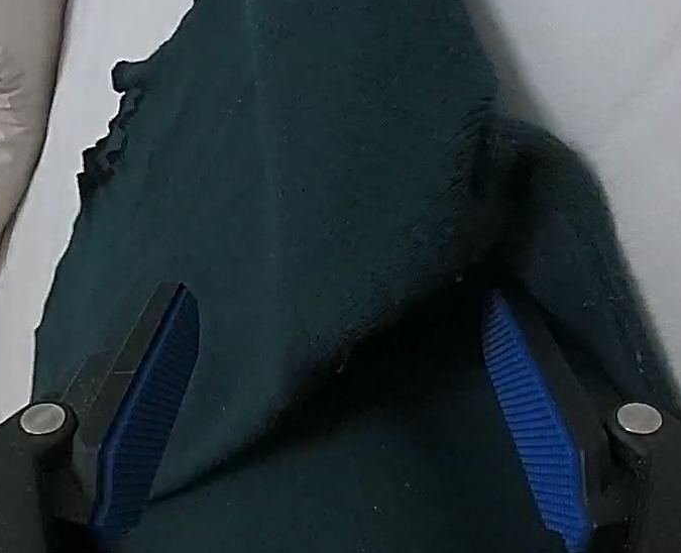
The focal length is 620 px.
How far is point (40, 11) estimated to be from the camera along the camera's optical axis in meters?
0.624

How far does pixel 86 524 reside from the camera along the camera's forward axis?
6.5cm

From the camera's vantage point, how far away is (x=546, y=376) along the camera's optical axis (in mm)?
92

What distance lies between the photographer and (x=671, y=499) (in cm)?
6.2

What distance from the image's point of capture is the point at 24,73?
1.962ft

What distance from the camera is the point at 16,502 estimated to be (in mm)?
61

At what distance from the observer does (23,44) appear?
590 millimetres

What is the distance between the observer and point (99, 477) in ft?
0.233

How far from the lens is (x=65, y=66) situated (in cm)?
63.9

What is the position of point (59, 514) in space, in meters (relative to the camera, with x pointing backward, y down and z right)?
(-0.065, 0.030, -0.032)
